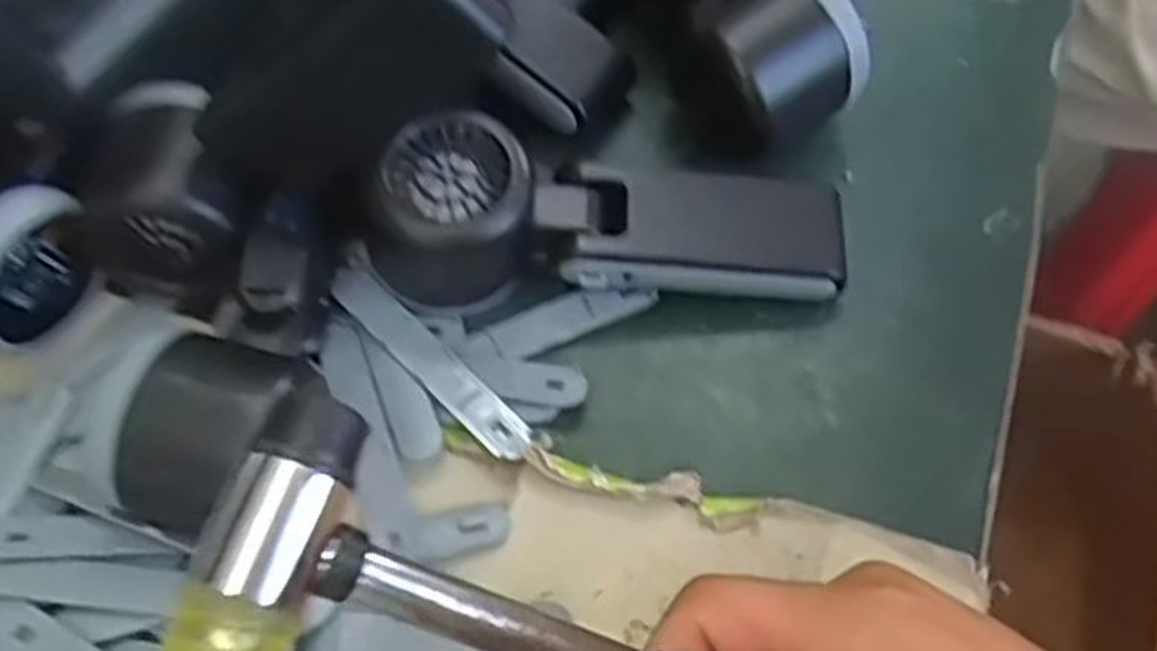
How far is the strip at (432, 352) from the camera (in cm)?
34.3
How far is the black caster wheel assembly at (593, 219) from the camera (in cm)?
34.4
